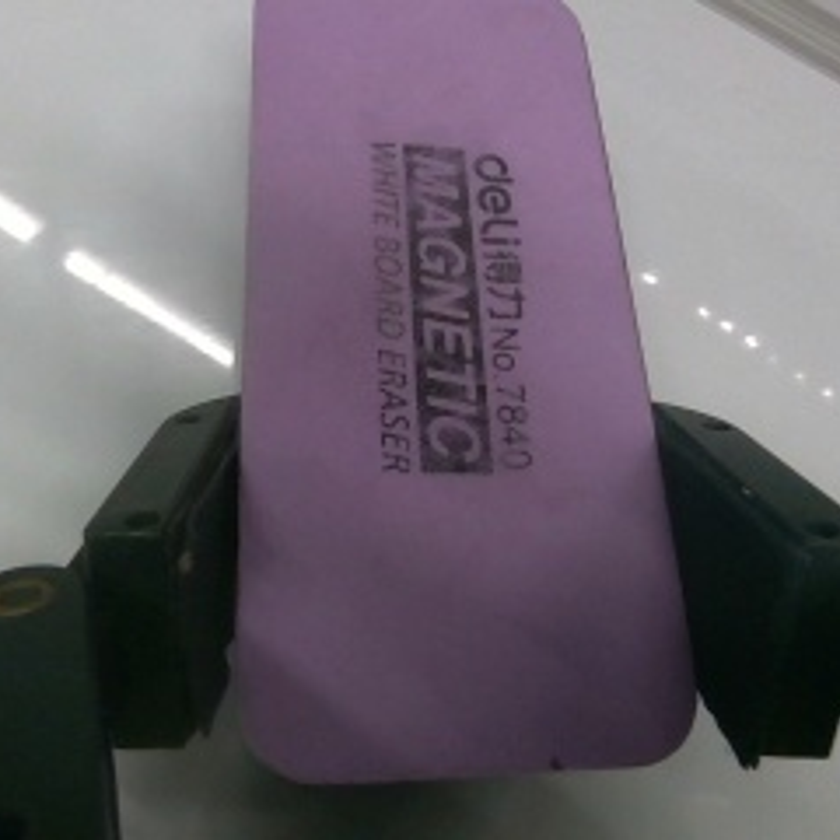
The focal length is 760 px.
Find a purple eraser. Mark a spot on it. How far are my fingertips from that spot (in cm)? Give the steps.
Where the fingertips would meet: at (426, 463), depth ≈ 11.2 cm
Purple eraser: at (463, 649), depth ≈ 7.6 cm
Forward = object depth - fingertip depth = 7.6 - 11.2 = -3.6 cm
Right of the fingertips ≈ 0.1 cm
Down from the fingertips ≈ 1.6 cm
Total distance = sqrt(forward^2 + right^2 + down^2) = sqrt((-3.6)^2 + 0.1^2 + 1.6^2) = 3.9 cm
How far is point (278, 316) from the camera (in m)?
0.084
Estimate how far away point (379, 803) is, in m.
0.102
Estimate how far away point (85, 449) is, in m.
0.109
